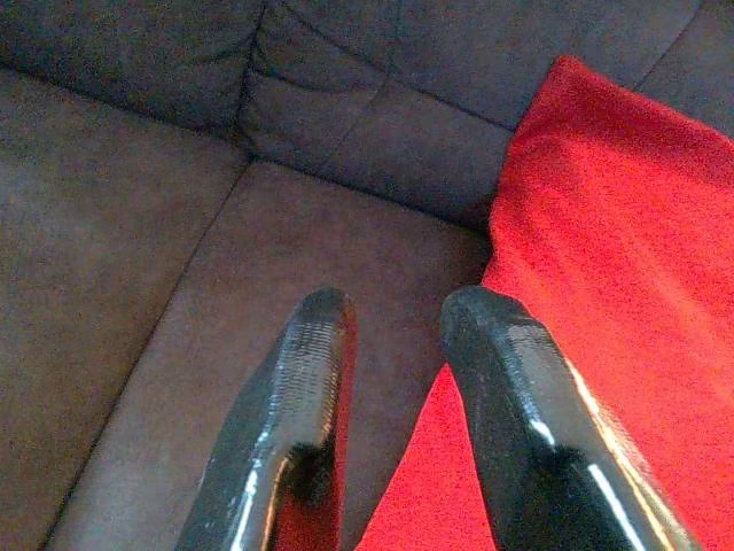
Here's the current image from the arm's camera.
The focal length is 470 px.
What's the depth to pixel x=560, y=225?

15.8 inches

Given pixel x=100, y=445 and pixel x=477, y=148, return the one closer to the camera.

pixel x=100, y=445

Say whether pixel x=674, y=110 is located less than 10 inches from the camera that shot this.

no

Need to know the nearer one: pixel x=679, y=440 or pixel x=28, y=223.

pixel x=679, y=440

